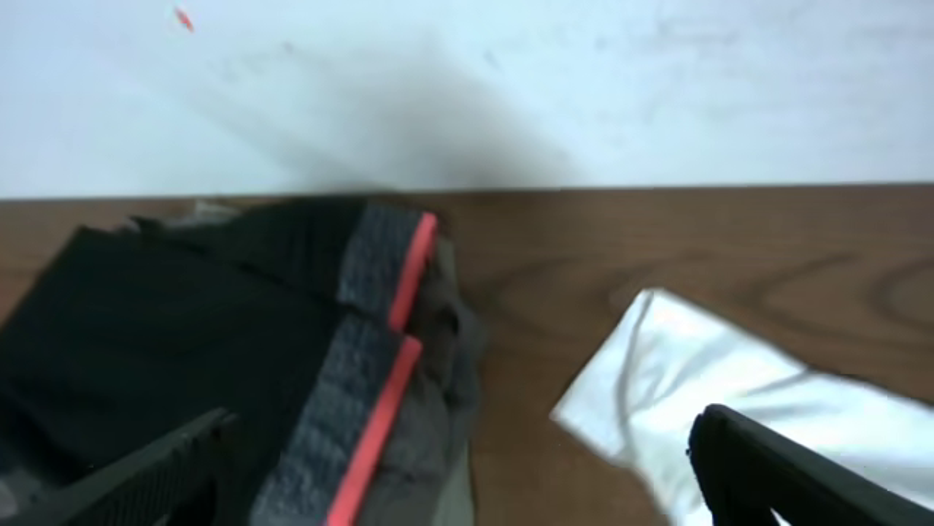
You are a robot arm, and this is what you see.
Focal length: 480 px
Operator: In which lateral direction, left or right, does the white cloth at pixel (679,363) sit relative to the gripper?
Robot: right
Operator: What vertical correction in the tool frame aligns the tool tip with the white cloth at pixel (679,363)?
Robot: 13.7 cm down
